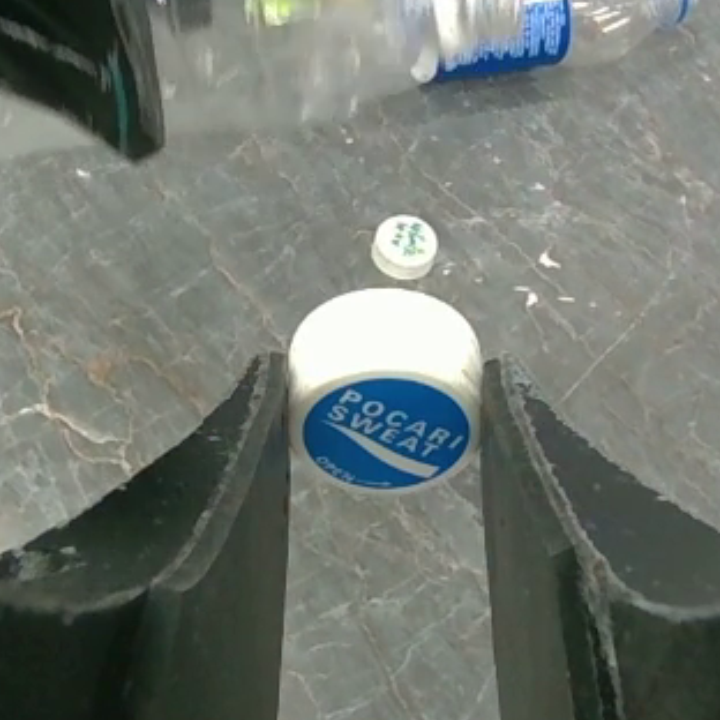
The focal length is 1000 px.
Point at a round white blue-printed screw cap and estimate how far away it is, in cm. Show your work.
Location: (381, 347)
Edges: (291, 391), (478, 391)
Size in pixels = 478 - 291 = 187 px
True size: about 2.6 cm
Distance from the camera = focal length * true size / size in pixels = 1000 * 2.6 / 187 = 13.9 cm
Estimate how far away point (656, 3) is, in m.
0.548
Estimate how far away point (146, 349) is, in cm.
42.7
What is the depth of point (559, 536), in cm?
7.7
